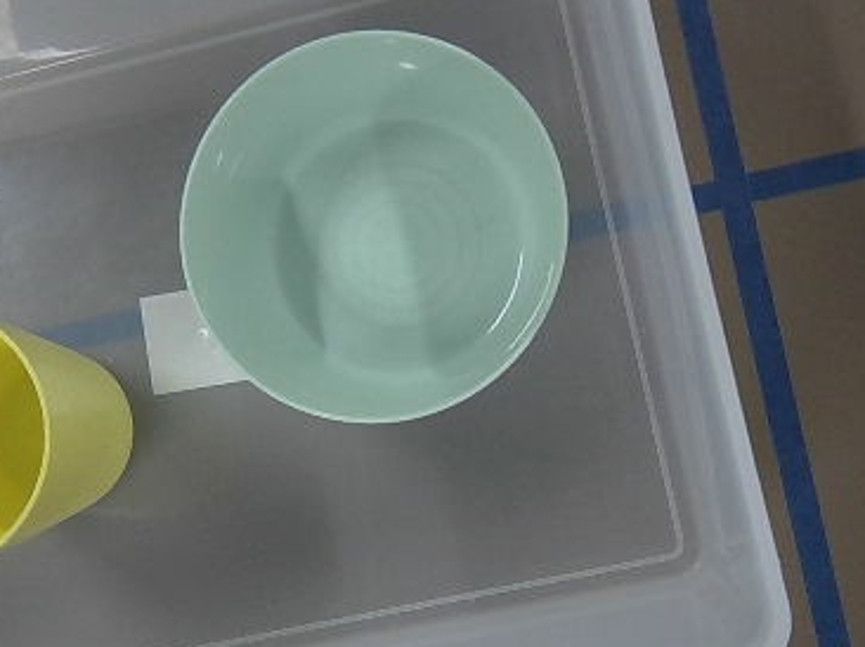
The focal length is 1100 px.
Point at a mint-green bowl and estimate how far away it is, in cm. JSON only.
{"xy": [376, 218], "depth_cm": 37.8}
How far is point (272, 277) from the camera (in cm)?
37.5
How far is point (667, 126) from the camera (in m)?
0.27
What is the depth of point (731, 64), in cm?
37.0
